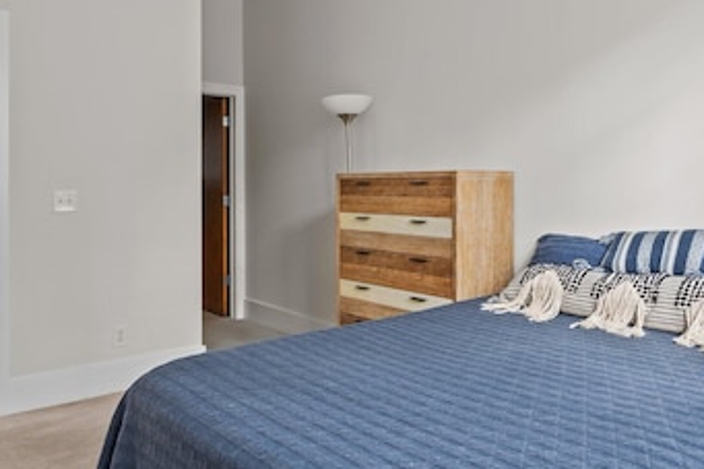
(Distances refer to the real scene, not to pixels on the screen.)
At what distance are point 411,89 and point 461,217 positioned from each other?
1.25m

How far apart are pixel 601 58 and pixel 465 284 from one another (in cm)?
127

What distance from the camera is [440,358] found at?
1.86 m

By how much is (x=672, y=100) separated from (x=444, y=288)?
4.48 ft

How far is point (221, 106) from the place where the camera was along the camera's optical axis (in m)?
5.60

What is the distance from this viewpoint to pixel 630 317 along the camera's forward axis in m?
2.15

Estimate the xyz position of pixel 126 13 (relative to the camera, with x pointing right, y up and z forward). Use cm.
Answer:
(-135, 135, 373)

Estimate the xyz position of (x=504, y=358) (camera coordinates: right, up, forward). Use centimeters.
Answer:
(47, -37, 184)

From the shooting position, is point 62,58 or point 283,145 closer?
point 62,58

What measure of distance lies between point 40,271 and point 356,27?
8.25 feet

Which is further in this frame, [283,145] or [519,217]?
[283,145]

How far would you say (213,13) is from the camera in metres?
5.38

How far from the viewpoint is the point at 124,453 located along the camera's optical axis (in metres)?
1.78

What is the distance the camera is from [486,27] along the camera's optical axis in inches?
130

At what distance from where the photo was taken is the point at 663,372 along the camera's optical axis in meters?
1.63

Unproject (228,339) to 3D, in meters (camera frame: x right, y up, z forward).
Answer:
(-0.93, -0.80, 4.84)

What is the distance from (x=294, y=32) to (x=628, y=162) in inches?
122

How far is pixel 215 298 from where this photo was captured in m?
5.86

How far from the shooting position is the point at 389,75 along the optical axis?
400 cm

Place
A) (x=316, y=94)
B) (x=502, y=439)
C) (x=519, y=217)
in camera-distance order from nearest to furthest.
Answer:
(x=502, y=439) < (x=519, y=217) < (x=316, y=94)

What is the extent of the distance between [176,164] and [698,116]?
3.04 metres

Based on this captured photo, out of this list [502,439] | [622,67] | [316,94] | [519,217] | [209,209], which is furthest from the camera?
[209,209]

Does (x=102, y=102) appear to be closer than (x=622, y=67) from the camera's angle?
No
